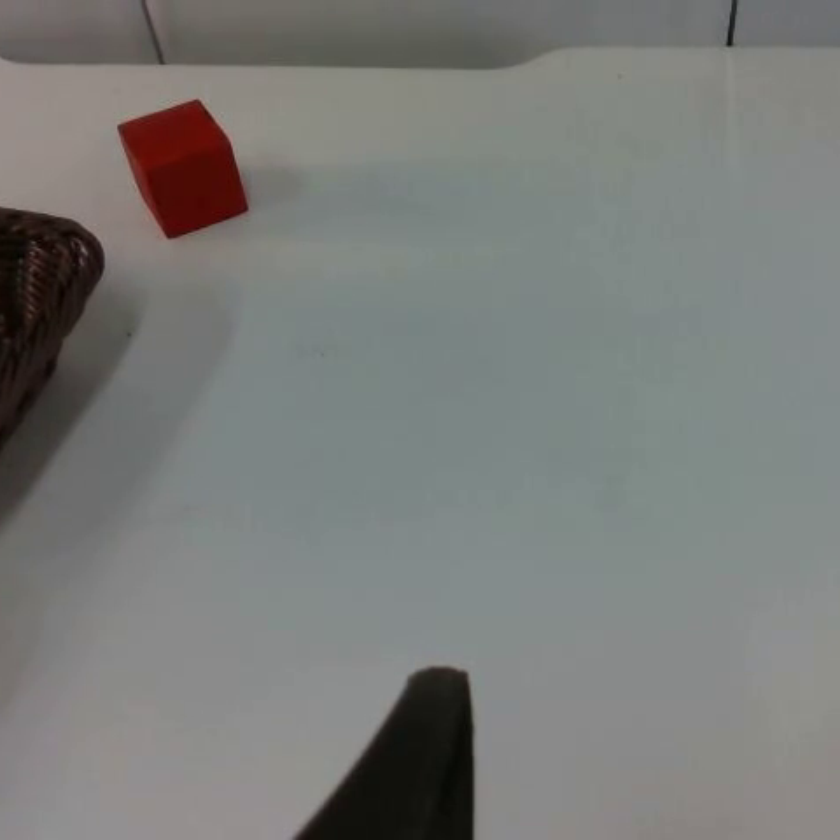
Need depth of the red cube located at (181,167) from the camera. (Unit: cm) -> 58.0
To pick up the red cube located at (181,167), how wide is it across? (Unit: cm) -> 5.4
